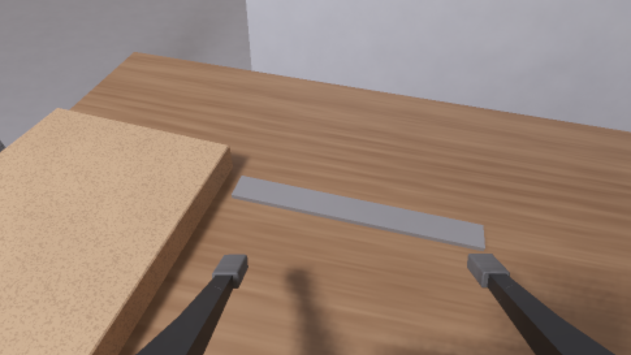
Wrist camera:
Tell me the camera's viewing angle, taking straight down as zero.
45 deg.
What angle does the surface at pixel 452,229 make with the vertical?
90 deg.
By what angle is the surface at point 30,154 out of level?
0 deg.
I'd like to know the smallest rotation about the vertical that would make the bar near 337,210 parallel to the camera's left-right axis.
13 deg.
